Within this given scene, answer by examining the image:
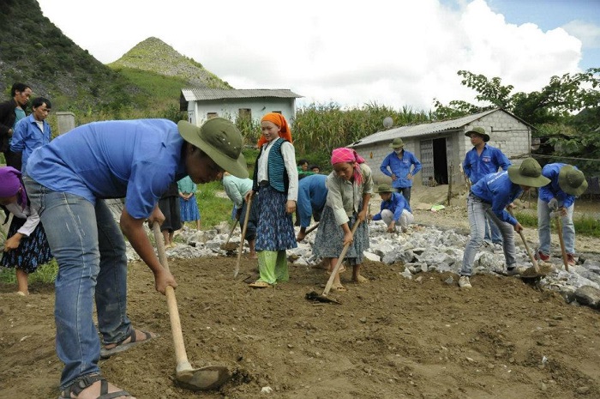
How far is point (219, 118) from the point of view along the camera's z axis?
8.18ft

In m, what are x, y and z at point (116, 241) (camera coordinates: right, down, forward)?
(-1.05, 0.24, 2.98)

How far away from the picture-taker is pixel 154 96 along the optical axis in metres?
41.8

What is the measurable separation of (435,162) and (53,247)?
57.1ft

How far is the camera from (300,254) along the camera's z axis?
7023 mm

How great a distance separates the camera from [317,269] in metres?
6.18

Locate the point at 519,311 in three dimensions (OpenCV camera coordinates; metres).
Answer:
(1.87, 0.96, 4.48)

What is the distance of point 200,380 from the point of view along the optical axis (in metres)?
2.58

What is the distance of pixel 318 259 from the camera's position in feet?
21.6

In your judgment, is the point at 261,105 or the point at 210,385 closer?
the point at 210,385

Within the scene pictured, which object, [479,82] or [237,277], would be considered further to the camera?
[479,82]

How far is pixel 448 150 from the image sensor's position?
56.5ft

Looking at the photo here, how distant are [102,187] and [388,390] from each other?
1.81m

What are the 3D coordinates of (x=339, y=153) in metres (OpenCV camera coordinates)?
(0.37, -0.43, 4.89)

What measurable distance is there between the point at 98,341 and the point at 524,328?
3100mm

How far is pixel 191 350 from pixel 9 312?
6.19 feet

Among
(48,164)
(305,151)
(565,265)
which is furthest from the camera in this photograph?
(305,151)

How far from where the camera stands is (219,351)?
300 cm

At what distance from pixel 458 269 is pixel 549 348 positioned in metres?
2.21

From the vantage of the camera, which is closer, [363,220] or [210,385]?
[210,385]

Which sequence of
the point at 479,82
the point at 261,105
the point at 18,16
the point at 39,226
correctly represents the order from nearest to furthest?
the point at 39,226 → the point at 479,82 → the point at 261,105 → the point at 18,16

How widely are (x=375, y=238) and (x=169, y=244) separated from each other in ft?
10.3

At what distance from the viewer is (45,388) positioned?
2635mm
